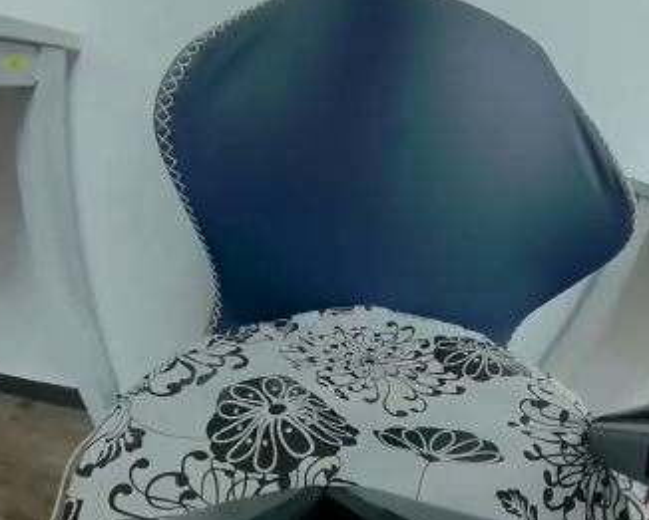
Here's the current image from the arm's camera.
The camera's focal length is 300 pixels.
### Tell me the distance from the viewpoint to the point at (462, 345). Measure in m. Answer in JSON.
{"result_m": 0.242}

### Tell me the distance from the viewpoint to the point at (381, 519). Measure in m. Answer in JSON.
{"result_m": 0.062}

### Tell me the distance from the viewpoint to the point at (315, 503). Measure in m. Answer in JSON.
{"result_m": 0.075}

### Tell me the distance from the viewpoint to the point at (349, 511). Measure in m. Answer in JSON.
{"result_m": 0.068}

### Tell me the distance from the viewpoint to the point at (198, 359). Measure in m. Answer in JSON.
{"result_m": 0.178}

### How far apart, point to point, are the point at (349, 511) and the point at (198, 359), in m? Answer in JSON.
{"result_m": 0.143}

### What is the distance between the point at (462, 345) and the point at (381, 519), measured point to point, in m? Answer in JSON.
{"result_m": 0.209}

